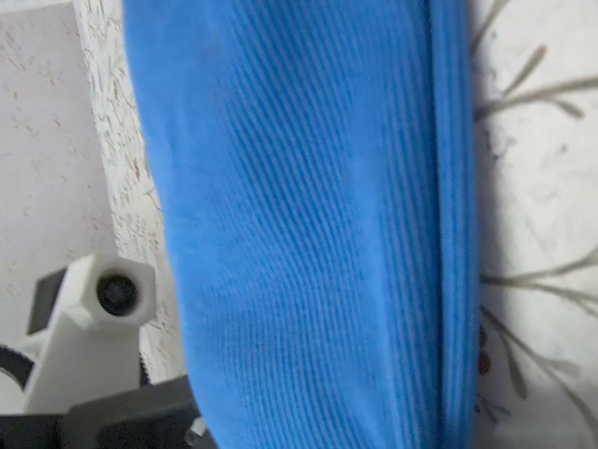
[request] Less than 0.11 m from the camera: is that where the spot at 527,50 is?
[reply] yes
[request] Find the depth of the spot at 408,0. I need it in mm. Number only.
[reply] 75
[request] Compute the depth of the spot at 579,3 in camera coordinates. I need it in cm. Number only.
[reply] 5.5
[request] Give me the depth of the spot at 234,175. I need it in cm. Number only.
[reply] 10.8
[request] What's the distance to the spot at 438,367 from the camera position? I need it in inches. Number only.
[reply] 3.1
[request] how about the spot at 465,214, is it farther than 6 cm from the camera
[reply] yes
